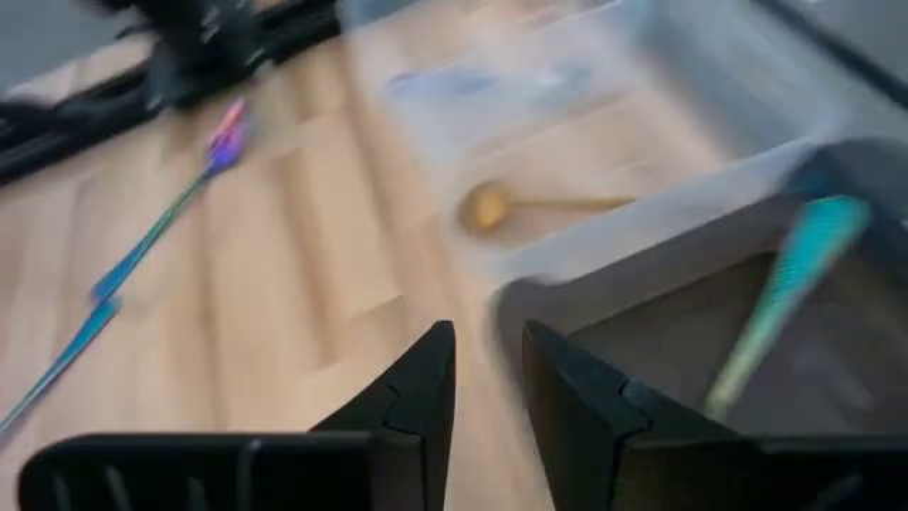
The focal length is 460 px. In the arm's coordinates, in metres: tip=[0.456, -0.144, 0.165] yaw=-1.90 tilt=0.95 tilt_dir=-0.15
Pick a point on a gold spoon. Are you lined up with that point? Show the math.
Gold spoon: at (488, 209)
Going straight down, the gripper lands at: (542, 454)
Gap right in the image ≈ -0.020 m
Gap up in the image ≈ 0.159 m
Image right, in the arm's axes = (cos(yaw), sin(yaw)) = (cos(-1.90), sin(-1.90)) = (-0.323, -0.946)
Image up, in the arm's axes = (-sin(yaw), cos(yaw)) = (0.946, -0.323)
Move = gap right * image right + gap up * image up = -0.020 * (-0.323, -0.946) + 0.159 * (0.946, -0.323) = (0.157, -0.032) m
Goal = tip + move = (0.456, -0.144) + (0.157, -0.032) = (0.613, -0.176) m
Length of the move = sqrt(0.157^2 + (-0.032)^2) = 0.160 m
Lined up (within 0.02 m)? 0.160 >= 0.02, so no
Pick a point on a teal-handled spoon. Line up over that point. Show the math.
Teal-handled spoon: at (782, 303)
Going straight down, the gripper lands at: (542, 454)
Gap right in the image ≈ 0.124 m
Gap up in the image ≈ 0.060 m
Image right, in the arm's axes = (cos(yaw), sin(yaw)) = (cos(-1.90), sin(-1.90)) = (-0.323, -0.946)
Image up, in the arm's axes = (-sin(yaw), cos(yaw)) = (0.946, -0.323)
Move = gap right * image right + gap up * image up = 0.124 * (-0.323, -0.946) + 0.060 * (0.946, -0.323) = (0.017, -0.137) m
Goal = tip + move = (0.456, -0.144) + (0.017, -0.137) = (0.473, -0.281) m
Length of the move = sqrt(0.017^2 + (-0.137)^2) = 0.138 m
Lined up to begin with (within 0.02 m)? 0.138 >= 0.02, so no
